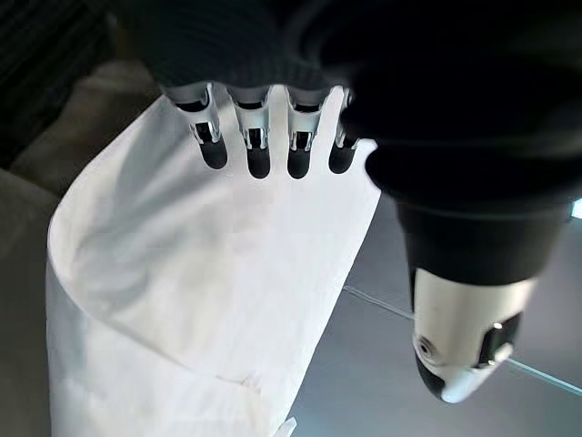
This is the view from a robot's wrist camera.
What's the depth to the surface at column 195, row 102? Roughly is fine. 12 cm
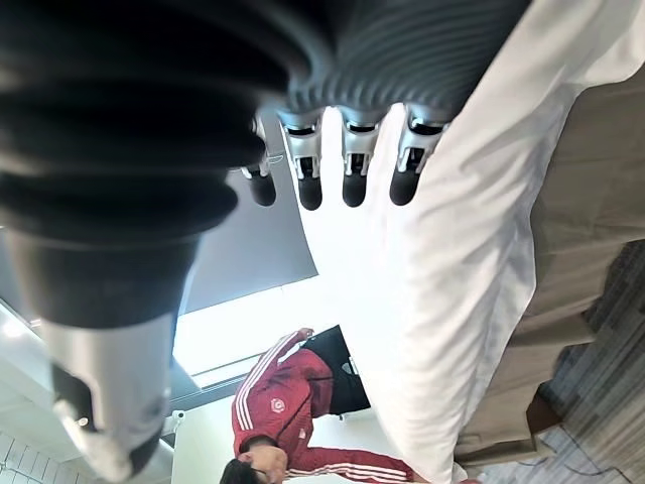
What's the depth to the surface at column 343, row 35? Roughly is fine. 7 cm
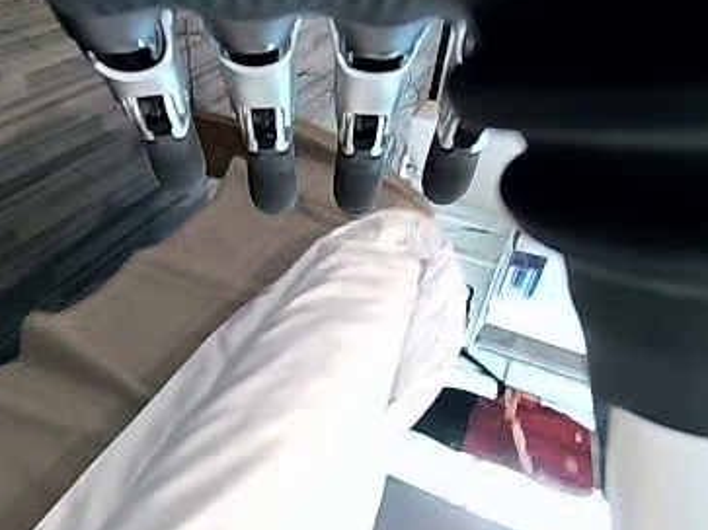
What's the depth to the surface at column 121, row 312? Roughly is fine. 69 cm
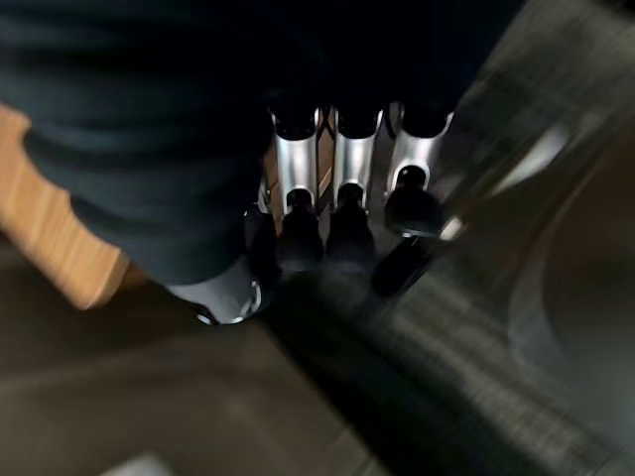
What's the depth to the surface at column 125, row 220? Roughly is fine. 8 cm
